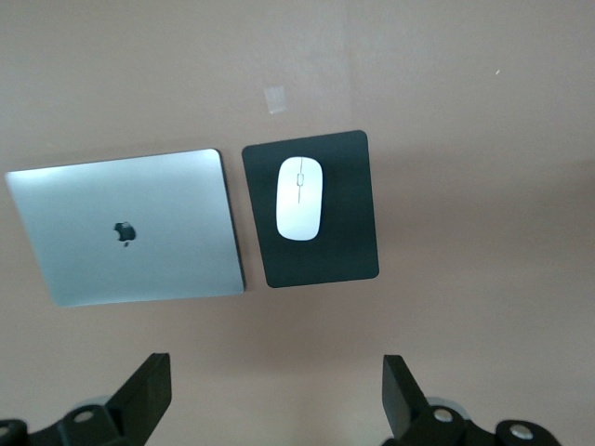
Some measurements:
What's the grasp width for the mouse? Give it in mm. My estimate is 58 millimeters.
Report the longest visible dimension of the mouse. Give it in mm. Somewhere around 109 millimeters.
